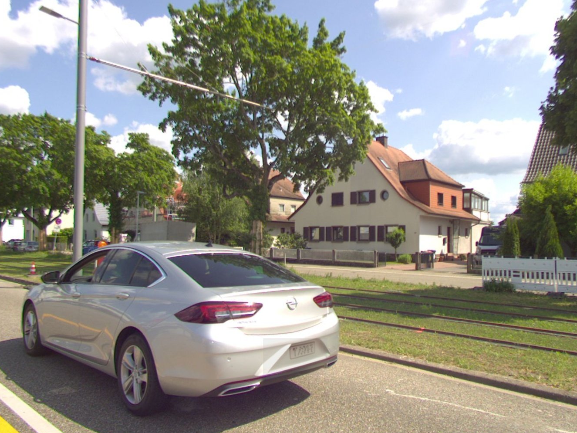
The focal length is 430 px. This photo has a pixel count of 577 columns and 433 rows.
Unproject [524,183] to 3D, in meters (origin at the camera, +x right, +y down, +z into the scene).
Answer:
(16.47, -2.25, 29.46)

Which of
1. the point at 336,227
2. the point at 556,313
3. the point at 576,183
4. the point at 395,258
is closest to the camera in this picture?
the point at 556,313

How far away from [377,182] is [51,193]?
31.3 meters

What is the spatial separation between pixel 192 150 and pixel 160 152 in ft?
22.0

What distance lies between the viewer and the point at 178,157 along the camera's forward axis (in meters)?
25.6

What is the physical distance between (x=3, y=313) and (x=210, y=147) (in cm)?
1686

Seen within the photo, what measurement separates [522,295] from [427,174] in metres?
22.0

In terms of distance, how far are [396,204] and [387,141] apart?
8334 millimetres

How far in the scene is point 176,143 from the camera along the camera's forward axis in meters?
25.4

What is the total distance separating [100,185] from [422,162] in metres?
25.3

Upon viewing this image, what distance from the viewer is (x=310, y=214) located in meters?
38.2

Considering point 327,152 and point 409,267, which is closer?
point 327,152

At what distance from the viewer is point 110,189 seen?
3216cm

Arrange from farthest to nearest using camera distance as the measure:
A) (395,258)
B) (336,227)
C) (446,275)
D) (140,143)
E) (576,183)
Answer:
(336,227)
(140,143)
(395,258)
(576,183)
(446,275)

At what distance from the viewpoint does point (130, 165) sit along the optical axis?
104 feet

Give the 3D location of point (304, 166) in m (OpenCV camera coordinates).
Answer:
(1.00, -2.92, 26.33)

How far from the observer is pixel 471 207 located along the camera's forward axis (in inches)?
1484

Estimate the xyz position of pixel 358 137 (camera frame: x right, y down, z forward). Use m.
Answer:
(3.70, -4.01, 22.63)

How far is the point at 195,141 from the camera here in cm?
2652

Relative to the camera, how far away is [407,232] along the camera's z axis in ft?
103

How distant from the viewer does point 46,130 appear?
149ft

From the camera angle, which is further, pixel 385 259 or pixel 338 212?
pixel 338 212

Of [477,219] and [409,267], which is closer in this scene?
[409,267]
